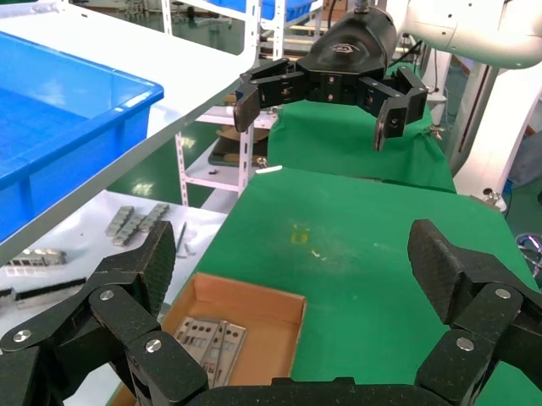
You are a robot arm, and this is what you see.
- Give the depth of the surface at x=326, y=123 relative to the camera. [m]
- 1.409 m
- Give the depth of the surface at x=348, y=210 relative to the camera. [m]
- 0.851 m
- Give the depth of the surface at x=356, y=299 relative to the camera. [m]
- 0.621 m
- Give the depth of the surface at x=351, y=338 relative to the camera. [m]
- 0.556 m
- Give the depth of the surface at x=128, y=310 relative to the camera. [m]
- 0.099 m
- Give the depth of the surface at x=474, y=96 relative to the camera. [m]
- 1.744 m
